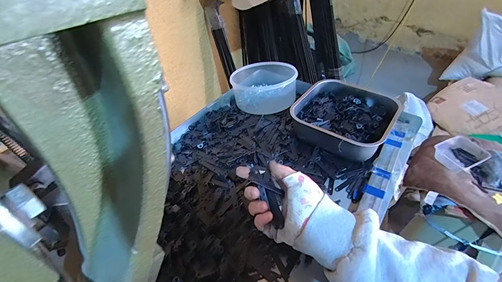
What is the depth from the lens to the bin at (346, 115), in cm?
53.7
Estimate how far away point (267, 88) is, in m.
0.591
